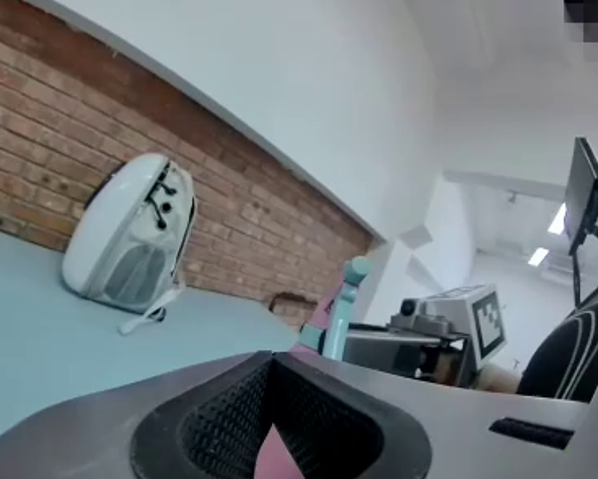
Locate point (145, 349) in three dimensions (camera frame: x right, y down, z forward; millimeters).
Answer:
(-319, 239, 438)

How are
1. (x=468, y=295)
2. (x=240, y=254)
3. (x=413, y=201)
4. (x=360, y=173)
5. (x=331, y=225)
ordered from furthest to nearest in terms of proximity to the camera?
1. (x=413, y=201)
2. (x=331, y=225)
3. (x=360, y=173)
4. (x=240, y=254)
5. (x=468, y=295)

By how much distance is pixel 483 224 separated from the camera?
4.36 meters

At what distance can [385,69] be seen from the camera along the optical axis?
1.37 metres

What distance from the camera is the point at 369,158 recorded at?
141.8 cm

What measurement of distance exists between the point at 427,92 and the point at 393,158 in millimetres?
919

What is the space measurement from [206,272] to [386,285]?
143.6 cm

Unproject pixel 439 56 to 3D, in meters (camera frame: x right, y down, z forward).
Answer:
(1.325, -1.637, 1.807)

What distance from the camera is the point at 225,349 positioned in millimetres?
619

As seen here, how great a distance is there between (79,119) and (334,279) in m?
1.66

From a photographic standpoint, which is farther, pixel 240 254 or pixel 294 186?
pixel 294 186

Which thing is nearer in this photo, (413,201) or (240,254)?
(240,254)

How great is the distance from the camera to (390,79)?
1.43m

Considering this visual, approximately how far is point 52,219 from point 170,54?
0.64 metres

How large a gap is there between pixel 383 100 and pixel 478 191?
3.03 m

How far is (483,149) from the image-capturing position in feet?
5.41

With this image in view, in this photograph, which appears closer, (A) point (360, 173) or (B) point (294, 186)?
(B) point (294, 186)

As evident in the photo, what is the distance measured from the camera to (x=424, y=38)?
1687 millimetres

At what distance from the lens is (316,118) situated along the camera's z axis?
1.06 m

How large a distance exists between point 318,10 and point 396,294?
2.08m

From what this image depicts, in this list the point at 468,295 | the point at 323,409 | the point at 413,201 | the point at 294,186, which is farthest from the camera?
the point at 413,201

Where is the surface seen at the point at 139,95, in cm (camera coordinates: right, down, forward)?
(-52.4, -49.0, 64.6)

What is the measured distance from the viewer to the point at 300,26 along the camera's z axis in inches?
34.33
